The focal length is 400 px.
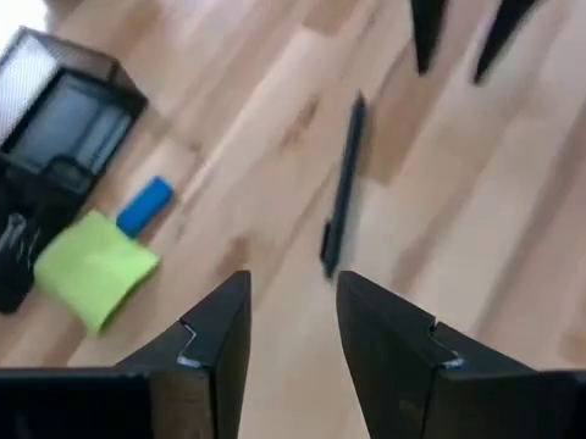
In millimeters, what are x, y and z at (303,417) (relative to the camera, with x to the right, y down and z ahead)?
(6, 123, 244)

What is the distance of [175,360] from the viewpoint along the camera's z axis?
5.9cm

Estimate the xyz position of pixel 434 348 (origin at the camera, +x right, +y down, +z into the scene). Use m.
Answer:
(0.023, 0.021, 0.066)

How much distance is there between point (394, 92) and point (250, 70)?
12.1 cm

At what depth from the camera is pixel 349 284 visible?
96 millimetres

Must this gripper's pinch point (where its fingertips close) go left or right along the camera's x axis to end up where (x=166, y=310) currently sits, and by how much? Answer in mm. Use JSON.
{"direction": "left", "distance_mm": 93}

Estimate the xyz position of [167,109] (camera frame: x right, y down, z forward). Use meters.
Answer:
(-0.108, -0.095, 0.333)

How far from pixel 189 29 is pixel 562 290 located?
1.173 feet

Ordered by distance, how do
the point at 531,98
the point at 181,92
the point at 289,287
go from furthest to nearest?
the point at 181,92 > the point at 531,98 > the point at 289,287

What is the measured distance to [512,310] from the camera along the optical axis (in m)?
0.254

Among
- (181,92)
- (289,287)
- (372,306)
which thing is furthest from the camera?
(181,92)

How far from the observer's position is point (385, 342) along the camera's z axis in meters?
0.075

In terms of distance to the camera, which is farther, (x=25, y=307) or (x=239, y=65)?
(x=239, y=65)

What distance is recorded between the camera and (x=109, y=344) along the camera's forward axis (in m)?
0.272

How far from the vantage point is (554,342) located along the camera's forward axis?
246mm

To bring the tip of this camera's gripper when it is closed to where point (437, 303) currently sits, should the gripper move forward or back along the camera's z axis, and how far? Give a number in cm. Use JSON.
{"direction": "forward", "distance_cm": 15.0}

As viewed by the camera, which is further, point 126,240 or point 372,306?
point 126,240

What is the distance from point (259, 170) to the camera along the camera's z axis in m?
0.304

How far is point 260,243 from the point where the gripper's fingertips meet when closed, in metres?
0.177

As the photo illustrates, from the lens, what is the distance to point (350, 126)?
307 millimetres

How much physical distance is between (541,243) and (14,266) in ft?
1.220

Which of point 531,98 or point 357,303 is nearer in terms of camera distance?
point 357,303

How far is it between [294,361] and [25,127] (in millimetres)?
315

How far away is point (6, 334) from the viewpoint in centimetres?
28.3

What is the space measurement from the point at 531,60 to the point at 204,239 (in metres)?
0.283

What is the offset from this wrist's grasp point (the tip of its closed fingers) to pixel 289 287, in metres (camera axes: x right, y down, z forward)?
(-0.005, 0.027, 0.162)

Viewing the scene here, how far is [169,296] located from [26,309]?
0.382 feet
